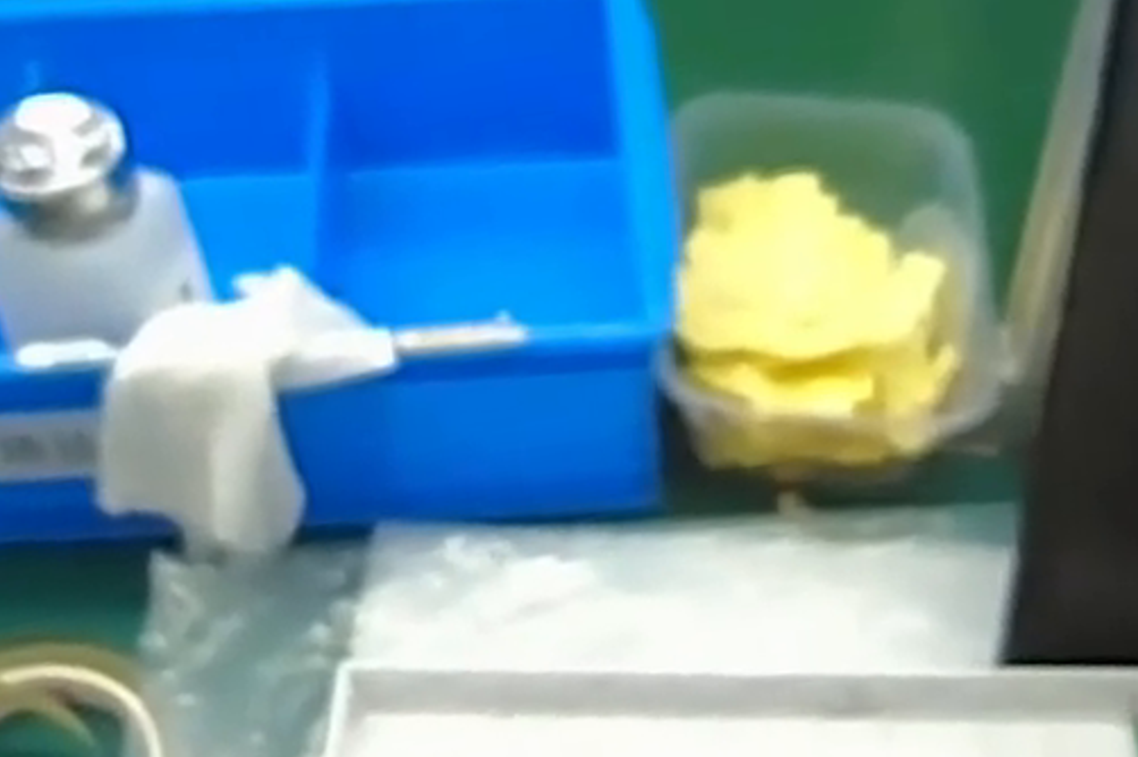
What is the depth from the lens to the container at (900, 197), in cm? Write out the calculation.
Edge pixels: (832, 96), (832, 480)
True span parallel to the image plane ≈ 13.5 cm
Apparent span = 480 - 96 = 384 px
Focal length ≈ 1610 px
Depth = focal length × true span / apparent span = 1610 × 13.5 / 384 = 56.6 cm
